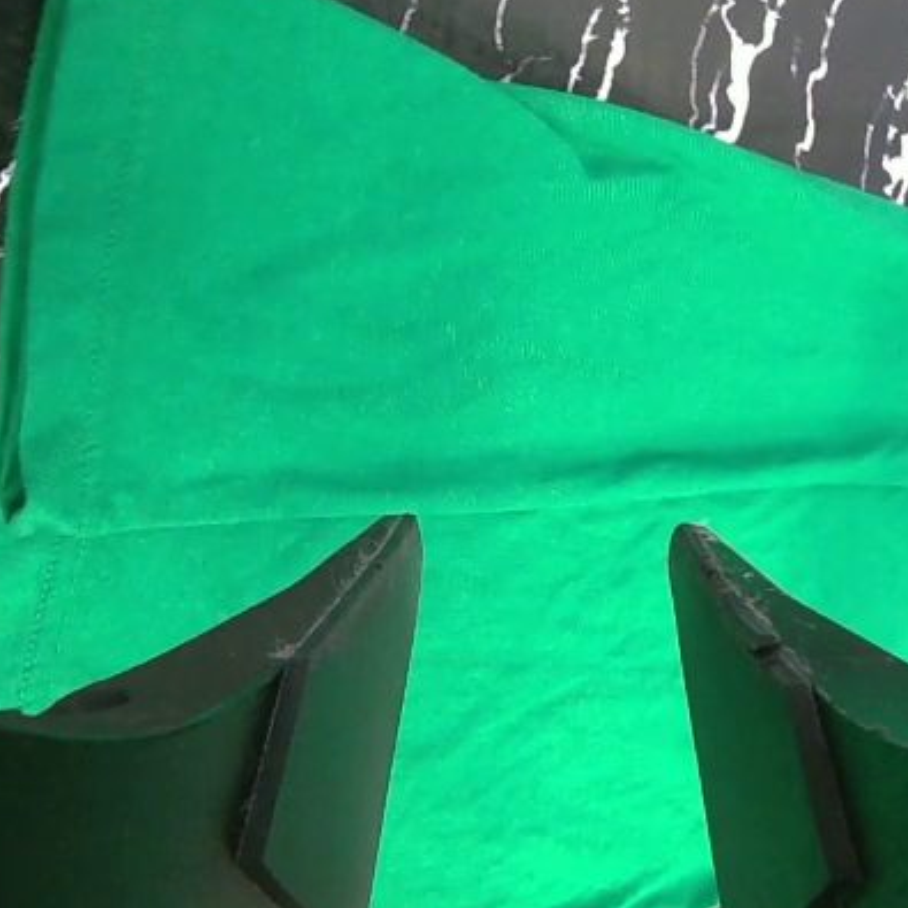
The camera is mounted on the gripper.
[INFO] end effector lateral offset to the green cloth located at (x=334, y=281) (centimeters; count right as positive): -5
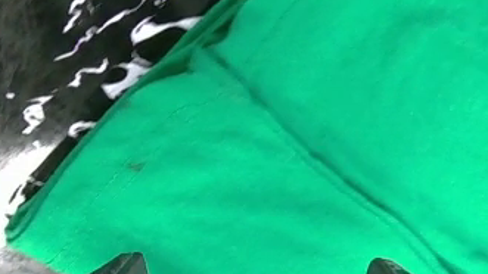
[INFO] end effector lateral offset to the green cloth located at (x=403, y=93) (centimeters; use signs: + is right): 6
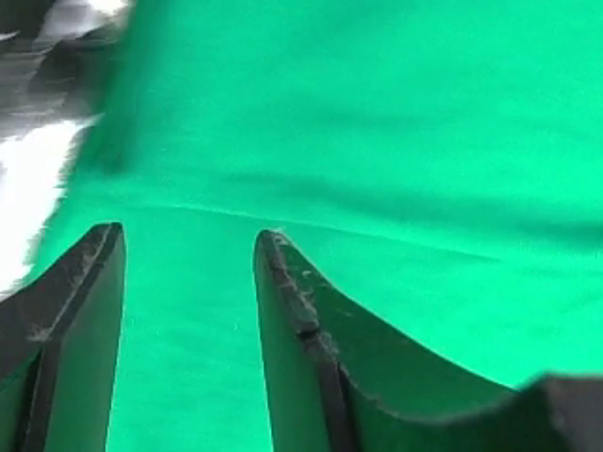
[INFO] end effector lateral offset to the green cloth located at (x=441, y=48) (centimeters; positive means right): 7
